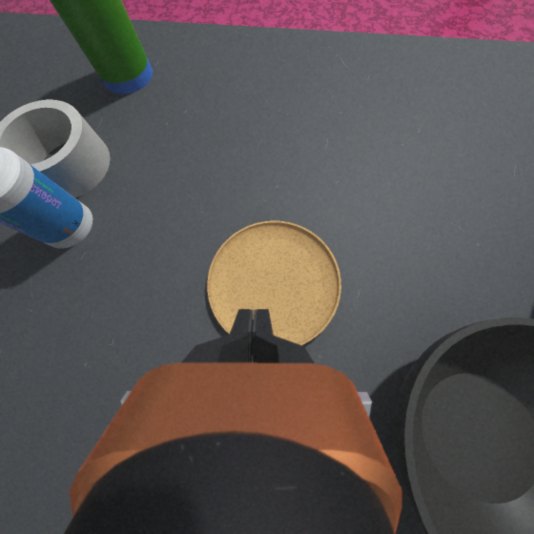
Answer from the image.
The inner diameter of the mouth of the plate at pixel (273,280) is 12.7 cm.
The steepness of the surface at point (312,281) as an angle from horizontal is 0°.
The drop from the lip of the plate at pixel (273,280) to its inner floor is 0.9 cm.
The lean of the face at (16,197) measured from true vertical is 0°.
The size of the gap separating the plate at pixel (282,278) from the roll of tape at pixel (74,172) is 17.8 cm.
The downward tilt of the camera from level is 72°.
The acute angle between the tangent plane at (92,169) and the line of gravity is 0°.
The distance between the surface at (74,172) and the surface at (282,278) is 25.2 cm.
